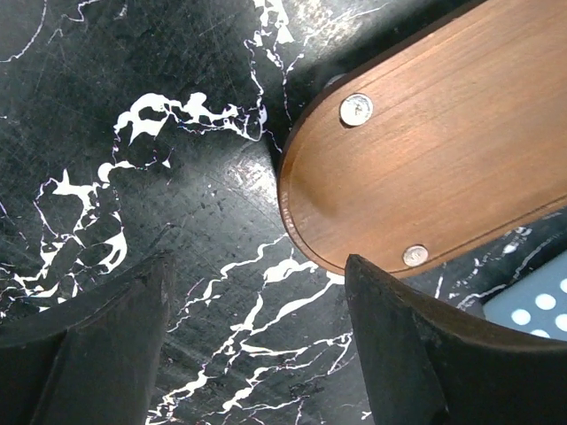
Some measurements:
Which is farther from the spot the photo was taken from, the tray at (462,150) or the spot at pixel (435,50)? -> the tray at (462,150)
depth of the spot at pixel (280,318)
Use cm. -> 23.1 centimeters
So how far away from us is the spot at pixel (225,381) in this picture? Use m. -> 0.255 meters
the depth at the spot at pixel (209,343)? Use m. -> 0.235 meters
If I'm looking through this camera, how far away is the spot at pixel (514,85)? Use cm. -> 14.6 centimeters
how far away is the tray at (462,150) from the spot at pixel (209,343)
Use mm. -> 177 millimeters
